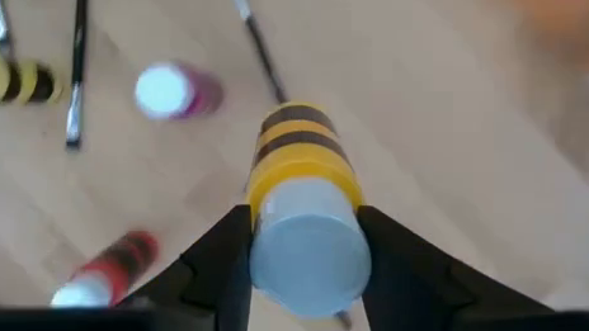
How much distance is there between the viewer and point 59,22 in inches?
11.91

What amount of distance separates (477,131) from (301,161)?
24.5cm

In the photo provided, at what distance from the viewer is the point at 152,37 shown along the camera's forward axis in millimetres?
304

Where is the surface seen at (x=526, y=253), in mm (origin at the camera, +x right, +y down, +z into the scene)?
(176, 67, 327)

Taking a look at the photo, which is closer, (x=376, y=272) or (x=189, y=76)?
(x=376, y=272)

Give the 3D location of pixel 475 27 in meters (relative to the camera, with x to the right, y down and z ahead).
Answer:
(0.131, -0.100, 0.303)

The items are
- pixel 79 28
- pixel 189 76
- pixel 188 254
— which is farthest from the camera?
pixel 79 28

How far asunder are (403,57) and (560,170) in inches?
5.70

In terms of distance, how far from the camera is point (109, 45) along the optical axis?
305 millimetres

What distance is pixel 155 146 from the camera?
31.6cm

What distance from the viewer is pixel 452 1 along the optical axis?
0.301 m

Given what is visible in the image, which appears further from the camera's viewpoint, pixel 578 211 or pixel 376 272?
pixel 578 211

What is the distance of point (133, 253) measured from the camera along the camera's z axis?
0.288 m

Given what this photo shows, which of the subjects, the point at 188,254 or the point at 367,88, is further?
the point at 367,88

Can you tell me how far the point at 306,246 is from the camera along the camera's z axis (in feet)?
0.293

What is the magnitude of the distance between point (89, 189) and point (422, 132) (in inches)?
10.37

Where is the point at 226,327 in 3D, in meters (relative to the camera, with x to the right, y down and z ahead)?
(-0.011, 0.027, 0.069)

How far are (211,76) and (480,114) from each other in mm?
202

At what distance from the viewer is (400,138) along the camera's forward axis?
31.5 cm

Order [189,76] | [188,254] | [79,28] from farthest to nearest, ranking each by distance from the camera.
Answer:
[79,28] → [189,76] → [188,254]

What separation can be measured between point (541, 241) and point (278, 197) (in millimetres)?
299

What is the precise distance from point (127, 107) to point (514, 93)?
11.46 inches

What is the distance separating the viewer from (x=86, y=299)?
230mm
